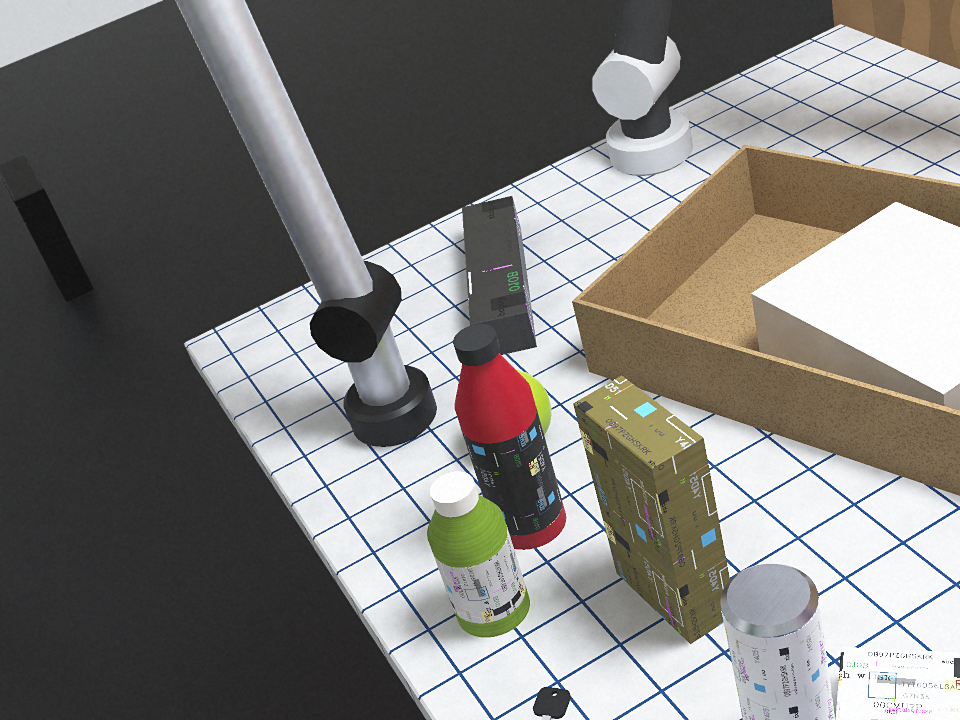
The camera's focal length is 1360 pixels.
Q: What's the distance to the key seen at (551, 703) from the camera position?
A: About 0.883 metres from the camera.
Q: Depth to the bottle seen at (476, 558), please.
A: Approximately 0.899 metres.
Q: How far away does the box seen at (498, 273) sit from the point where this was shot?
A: I'd say 1.235 metres.
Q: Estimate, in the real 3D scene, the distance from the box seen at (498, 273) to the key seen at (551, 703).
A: The distance is about 0.465 metres.
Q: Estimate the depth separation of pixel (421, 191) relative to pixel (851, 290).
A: About 2.421 metres further away.
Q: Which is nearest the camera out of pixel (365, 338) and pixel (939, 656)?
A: pixel (939, 656)
